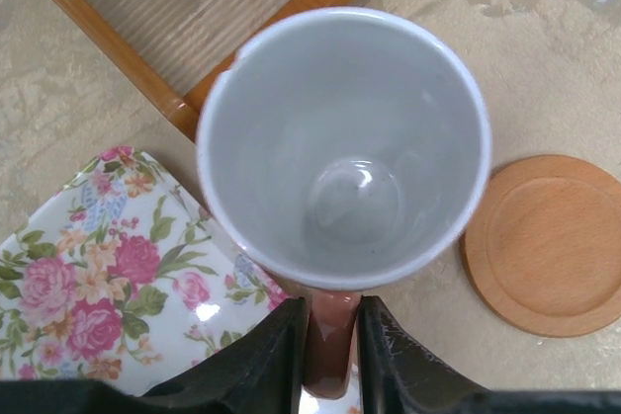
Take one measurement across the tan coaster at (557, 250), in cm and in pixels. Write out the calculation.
Actual span ≈ 8.9 cm
Edges: (519, 328), (598, 168)
Apparent span = √((598 − 519)² + (328 − 168)²) = 178 px
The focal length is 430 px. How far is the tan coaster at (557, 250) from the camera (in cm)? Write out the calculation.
Distance = focal length × actual span / apparent span = 430 × 8.9 / 178 = 21.5 cm
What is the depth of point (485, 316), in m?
0.209
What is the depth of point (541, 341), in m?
0.207
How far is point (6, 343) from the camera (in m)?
0.214
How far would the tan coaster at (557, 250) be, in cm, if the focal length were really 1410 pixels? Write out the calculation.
Distance = focal length × actual span / apparent span = 1410 × 8.9 / 178 = 70.5 cm
